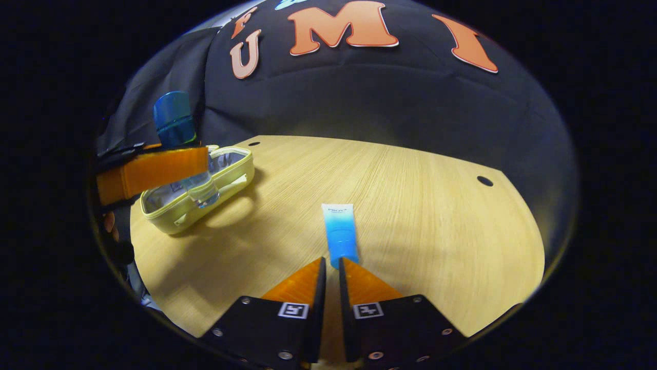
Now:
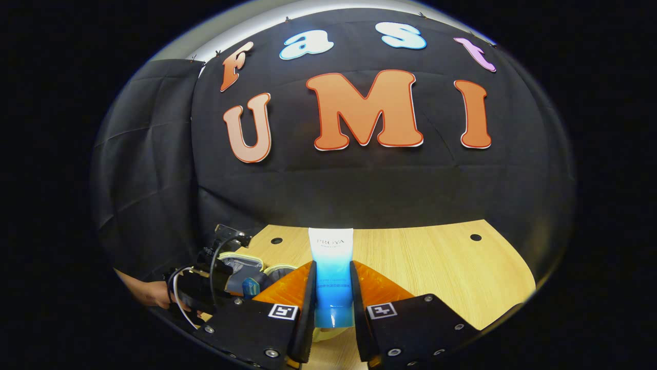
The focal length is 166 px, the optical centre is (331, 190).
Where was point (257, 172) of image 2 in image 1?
[248, 84]
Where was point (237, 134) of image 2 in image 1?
[237, 60]
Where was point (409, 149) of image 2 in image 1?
[383, 50]
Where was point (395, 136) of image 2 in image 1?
[365, 38]
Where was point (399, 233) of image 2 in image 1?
[379, 147]
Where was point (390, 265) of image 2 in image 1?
[344, 170]
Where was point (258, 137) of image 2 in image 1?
[250, 58]
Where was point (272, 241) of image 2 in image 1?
[249, 144]
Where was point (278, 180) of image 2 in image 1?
[263, 89]
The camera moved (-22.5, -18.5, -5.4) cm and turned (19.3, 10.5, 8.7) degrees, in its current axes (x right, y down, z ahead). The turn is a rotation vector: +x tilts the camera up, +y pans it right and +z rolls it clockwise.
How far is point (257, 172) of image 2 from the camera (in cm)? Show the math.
Match in image 1: (248, 84)
Lens distortion: too large to triangulate
Depth ≈ 63.4 cm
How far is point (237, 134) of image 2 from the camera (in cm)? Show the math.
Match in image 1: (237, 60)
Lens distortion: too large to triangulate
Depth ≈ 58.4 cm
